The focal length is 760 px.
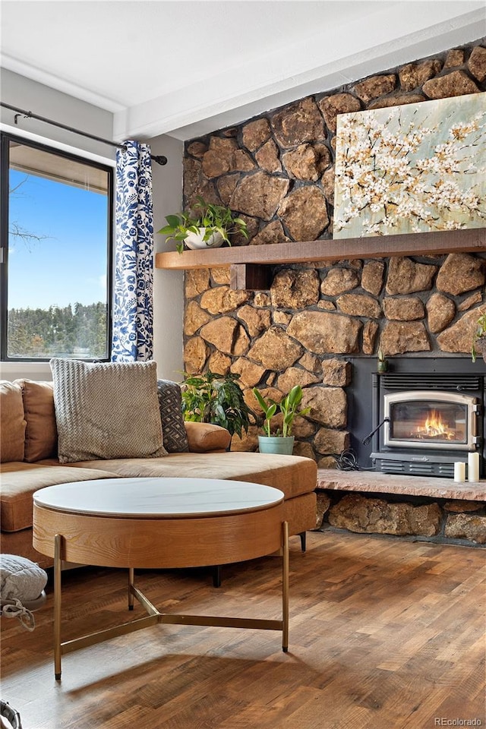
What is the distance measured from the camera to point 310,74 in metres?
4.52

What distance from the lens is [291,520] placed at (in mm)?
3635

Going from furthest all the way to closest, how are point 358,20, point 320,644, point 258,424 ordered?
point 258,424 > point 358,20 > point 320,644

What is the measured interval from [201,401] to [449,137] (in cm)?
215

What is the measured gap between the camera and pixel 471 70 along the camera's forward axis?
14.4 feet

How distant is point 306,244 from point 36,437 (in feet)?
6.55

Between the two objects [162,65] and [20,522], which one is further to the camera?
[162,65]

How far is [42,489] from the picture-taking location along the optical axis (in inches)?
108

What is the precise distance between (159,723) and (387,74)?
3.98 metres

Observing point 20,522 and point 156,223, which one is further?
point 156,223

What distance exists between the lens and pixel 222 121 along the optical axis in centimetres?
522

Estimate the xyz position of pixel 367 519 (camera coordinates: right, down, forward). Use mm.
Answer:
(704, 880, 4328)

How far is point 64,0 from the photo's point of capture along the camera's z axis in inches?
144

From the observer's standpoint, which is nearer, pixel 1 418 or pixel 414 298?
pixel 1 418

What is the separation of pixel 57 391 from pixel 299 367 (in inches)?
70.1

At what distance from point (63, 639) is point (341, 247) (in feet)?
9.20

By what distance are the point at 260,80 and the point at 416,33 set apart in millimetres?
950

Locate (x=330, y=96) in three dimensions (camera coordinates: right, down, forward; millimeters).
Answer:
(556, -1697, 4840)

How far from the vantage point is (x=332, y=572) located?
3.45m

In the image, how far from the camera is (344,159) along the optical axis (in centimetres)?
468

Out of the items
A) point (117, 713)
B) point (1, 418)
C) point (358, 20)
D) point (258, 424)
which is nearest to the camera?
point (117, 713)

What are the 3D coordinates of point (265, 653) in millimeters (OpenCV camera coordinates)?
(71, 920, 2430)

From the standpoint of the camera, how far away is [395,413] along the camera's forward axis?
4664 mm
